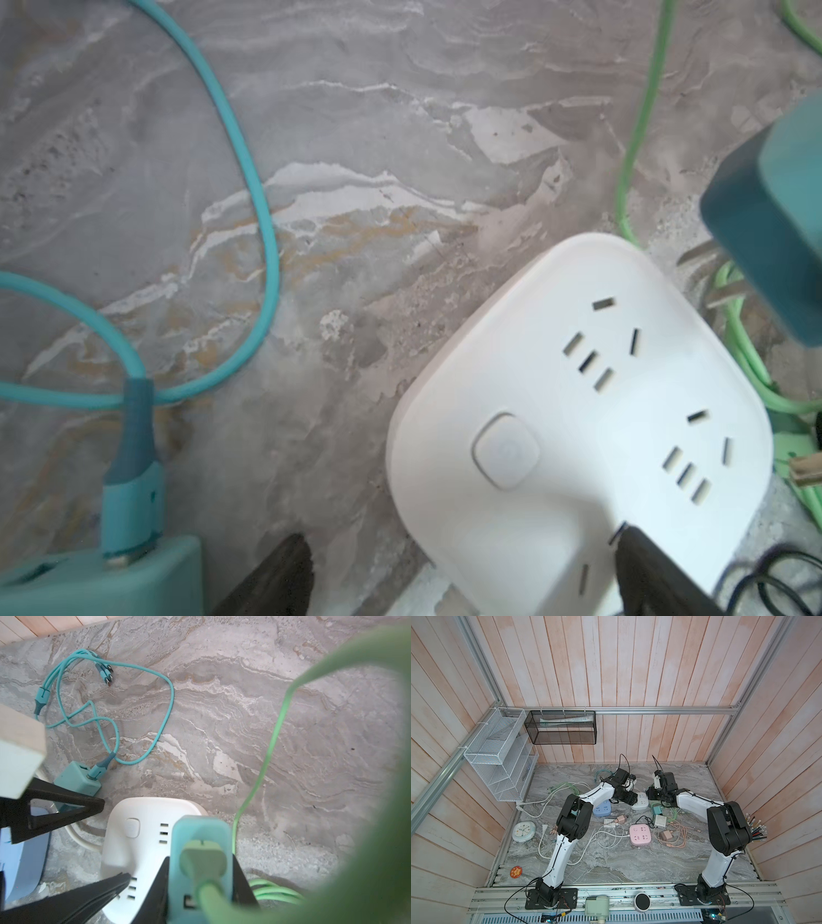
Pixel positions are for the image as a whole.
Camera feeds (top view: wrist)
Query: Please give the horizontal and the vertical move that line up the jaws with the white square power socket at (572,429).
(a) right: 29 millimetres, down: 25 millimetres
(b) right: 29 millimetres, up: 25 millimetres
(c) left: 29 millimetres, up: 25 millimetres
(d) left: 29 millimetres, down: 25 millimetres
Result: (b) right: 29 millimetres, up: 25 millimetres
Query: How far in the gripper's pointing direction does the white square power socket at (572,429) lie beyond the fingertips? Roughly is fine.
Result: 14 millimetres
